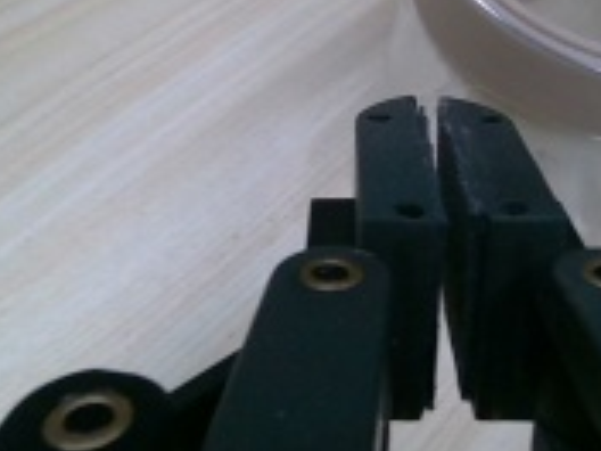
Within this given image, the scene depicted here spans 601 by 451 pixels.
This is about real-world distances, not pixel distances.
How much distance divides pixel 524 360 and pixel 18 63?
7.99 inches

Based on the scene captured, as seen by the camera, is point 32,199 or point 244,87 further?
point 244,87

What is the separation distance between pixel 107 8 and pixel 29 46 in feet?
0.094

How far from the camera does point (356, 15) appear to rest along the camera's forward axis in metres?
0.259

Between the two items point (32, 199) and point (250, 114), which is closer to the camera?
point (32, 199)

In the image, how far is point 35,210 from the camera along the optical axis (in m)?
0.210

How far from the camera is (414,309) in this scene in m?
0.081

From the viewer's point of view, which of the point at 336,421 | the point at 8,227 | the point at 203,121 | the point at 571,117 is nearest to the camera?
the point at 336,421

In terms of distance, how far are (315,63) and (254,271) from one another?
0.261 feet

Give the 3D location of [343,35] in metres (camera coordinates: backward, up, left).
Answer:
(-0.253, 0.066, -0.015)

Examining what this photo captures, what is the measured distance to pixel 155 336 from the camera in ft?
0.636

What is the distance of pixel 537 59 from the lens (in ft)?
0.436

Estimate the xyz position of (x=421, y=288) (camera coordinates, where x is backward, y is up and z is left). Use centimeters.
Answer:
(-8.1, -0.7, -1.3)

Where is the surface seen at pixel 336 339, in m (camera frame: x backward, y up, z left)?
(-0.064, -0.010, -0.003)

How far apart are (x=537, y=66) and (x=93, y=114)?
14.1 centimetres

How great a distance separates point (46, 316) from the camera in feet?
0.639

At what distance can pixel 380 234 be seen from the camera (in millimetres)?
78

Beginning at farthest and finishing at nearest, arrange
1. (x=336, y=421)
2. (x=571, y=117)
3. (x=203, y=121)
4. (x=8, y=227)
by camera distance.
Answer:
(x=203, y=121) → (x=8, y=227) → (x=571, y=117) → (x=336, y=421)

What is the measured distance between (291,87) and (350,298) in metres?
0.177

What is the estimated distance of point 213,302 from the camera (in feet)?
0.656

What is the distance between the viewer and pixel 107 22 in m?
0.247

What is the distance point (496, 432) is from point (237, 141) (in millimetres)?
110
